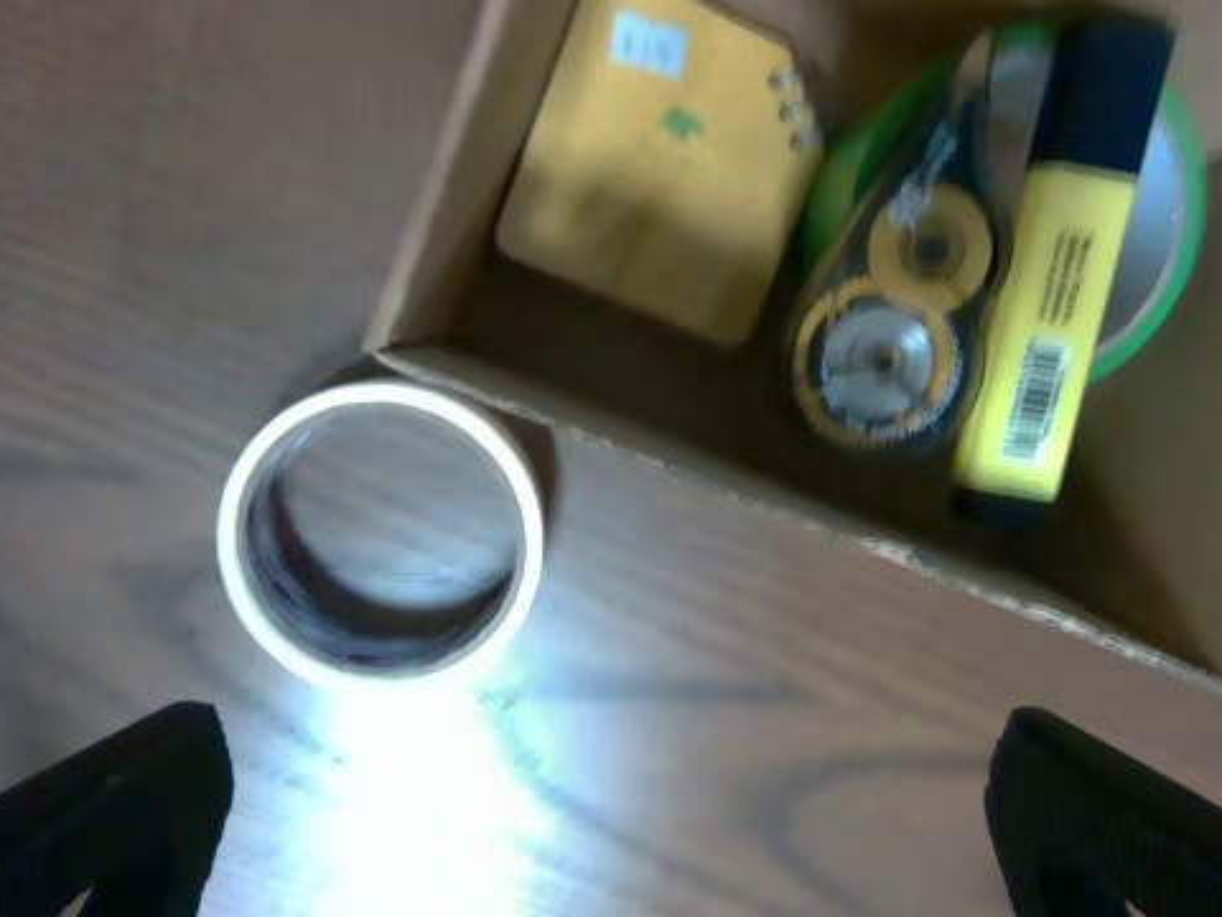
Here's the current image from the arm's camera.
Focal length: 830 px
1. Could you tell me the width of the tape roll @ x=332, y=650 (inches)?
3.5 in.
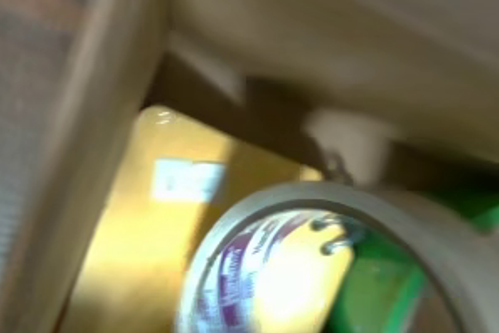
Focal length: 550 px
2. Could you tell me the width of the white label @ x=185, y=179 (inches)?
0.5 in.
